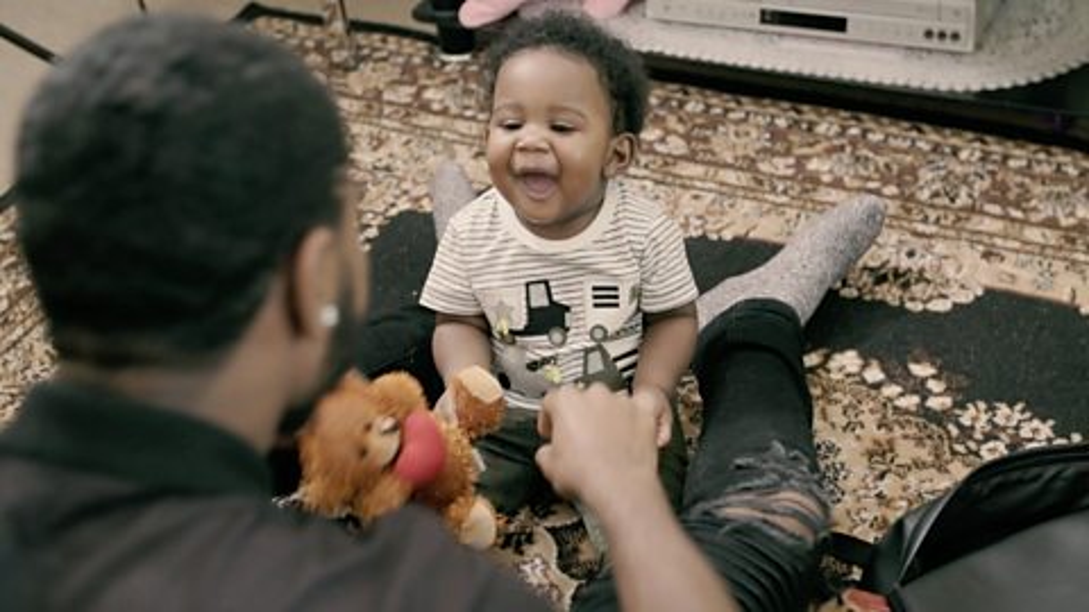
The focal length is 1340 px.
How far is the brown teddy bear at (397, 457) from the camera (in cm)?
122.8
